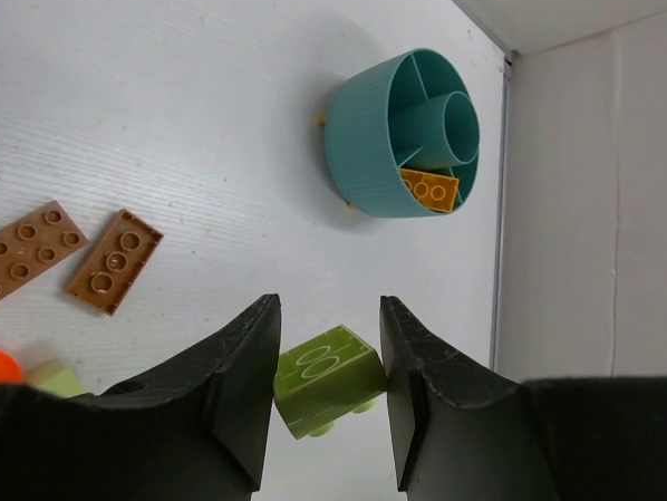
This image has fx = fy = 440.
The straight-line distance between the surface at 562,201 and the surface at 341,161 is 46.9 cm.
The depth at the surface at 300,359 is 14.2 cm.
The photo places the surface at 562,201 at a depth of 69.0 cm.
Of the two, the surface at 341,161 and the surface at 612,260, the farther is the surface at 612,260.
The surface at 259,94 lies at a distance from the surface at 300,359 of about 29.4 cm.
